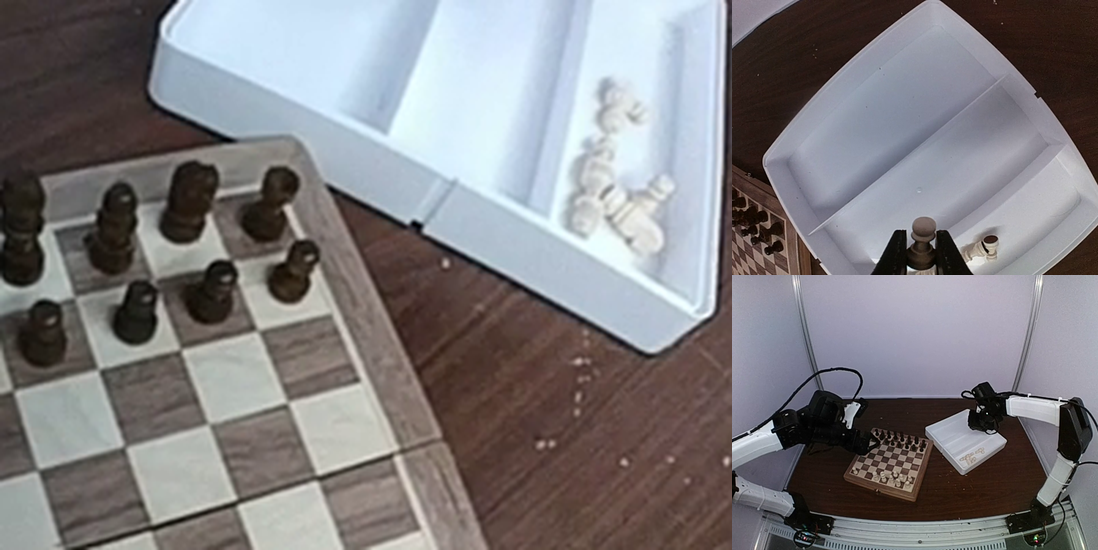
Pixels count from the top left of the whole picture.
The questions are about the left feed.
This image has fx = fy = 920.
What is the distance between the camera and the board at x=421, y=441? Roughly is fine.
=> 34 cm.
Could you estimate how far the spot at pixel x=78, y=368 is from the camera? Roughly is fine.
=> 30 cm.
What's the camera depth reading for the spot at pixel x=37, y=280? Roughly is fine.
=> 31 cm.
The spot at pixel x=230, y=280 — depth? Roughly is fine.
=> 31 cm.
